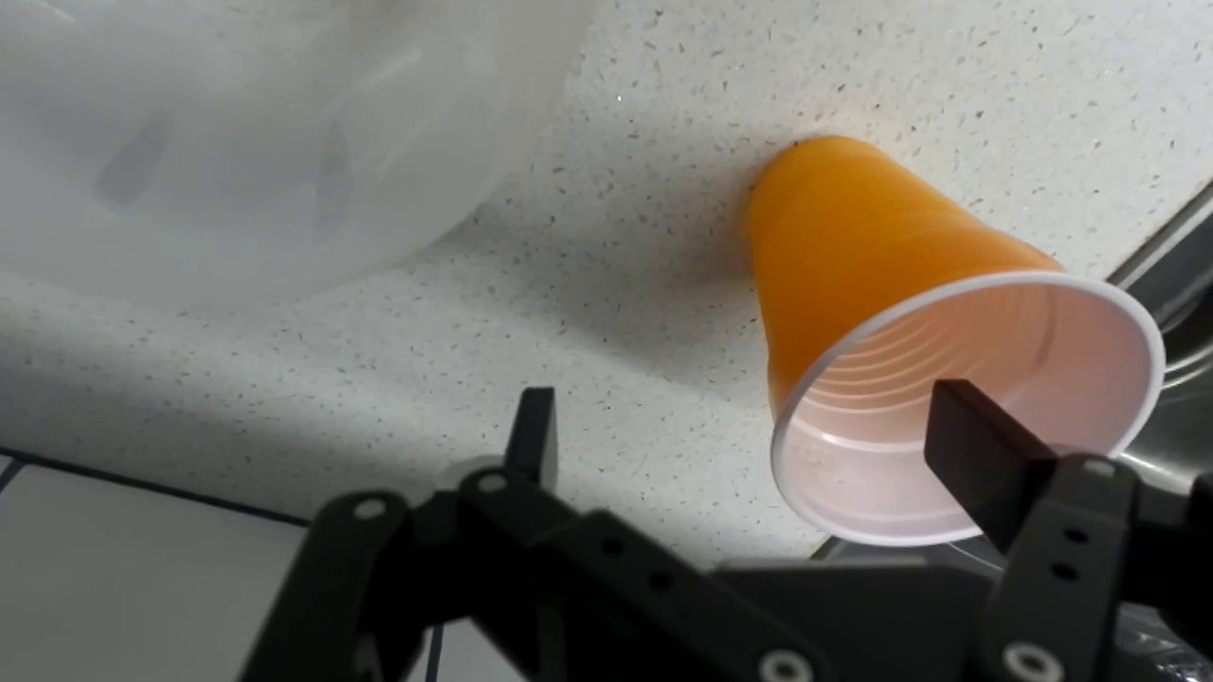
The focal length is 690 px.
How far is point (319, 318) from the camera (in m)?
0.292
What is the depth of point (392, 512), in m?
0.107
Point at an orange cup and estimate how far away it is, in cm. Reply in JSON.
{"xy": [912, 299], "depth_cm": 15.5}
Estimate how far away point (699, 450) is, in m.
0.347
